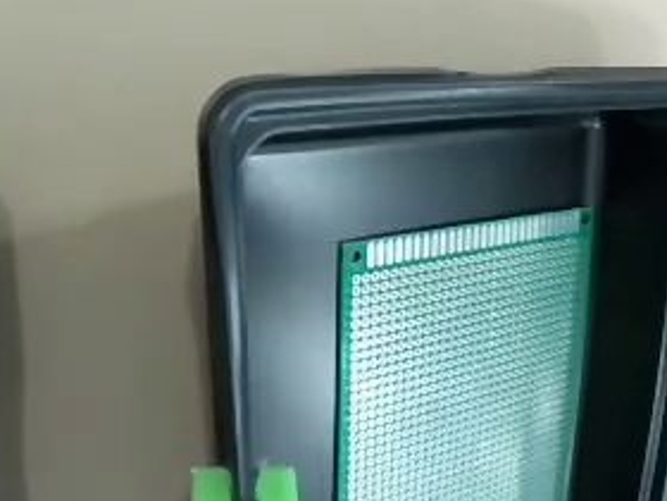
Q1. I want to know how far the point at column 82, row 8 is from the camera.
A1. 161 mm

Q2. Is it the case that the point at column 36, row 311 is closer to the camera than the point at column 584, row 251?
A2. yes

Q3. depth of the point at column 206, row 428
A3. 193 mm

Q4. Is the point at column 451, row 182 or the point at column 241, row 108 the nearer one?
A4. the point at column 241, row 108

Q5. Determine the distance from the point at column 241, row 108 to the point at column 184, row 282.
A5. 64 mm

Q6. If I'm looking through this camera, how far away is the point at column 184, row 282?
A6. 183 mm

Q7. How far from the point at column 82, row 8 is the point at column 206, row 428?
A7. 97 mm

